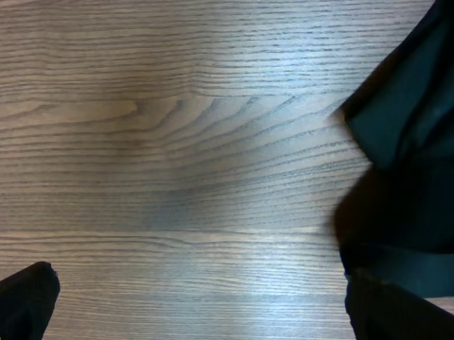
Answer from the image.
[INFO] tool tip to the black cloth near 425,123 along axis (centimeters): 16.6
[INFO] left or right from the fingertips to the black cloth near 425,123: right
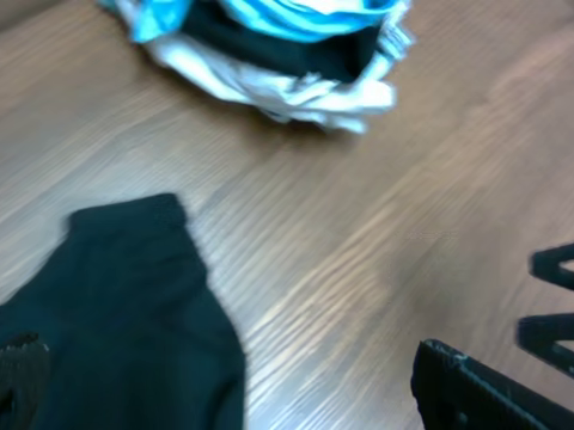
[INFO] tool tip to the black cloth near 118,308 along axis (centimeters): 18.9
[INFO] left or right from the fingertips to the black cloth near 118,308: left
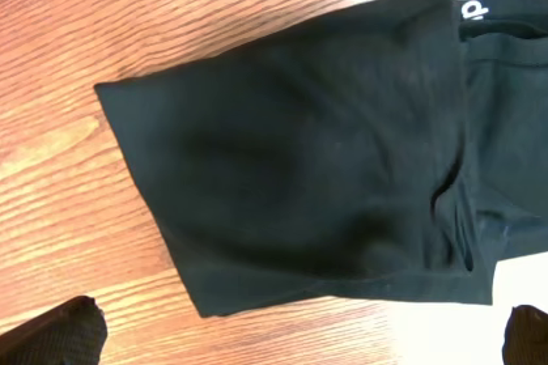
[INFO] tool tip to the black cloth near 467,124 along axis (centimeters): 15.8
[INFO] left or right from the fingertips to the black cloth: right
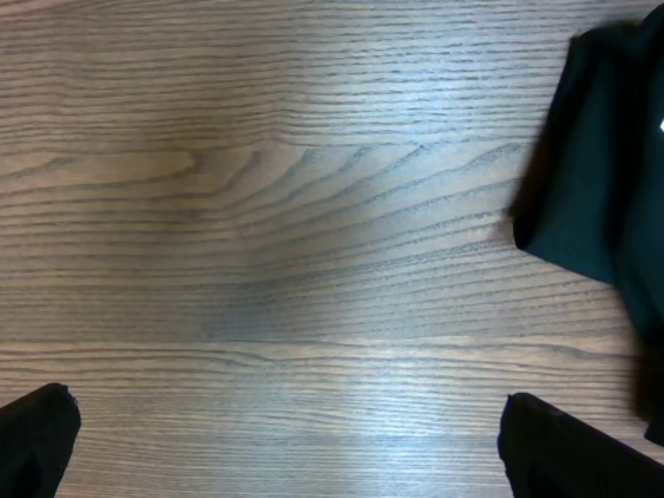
[INFO] tool tip to the black cloth near 624,213 along axis (centimeters): 16.1
[INFO] left or right from the fingertips to the black cloth near 624,213: right
